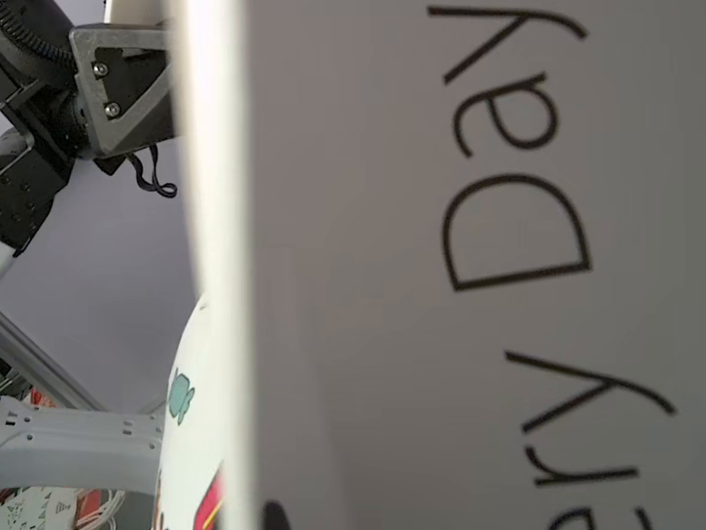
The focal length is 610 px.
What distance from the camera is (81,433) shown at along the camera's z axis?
522mm

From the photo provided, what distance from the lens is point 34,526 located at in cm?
86.6

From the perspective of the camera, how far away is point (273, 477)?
0.301 ft

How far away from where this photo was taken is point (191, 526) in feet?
0.562

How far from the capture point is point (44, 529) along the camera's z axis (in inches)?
33.61

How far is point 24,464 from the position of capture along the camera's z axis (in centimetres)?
48.7

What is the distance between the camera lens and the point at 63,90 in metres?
0.367

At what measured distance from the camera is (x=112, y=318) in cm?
85.0
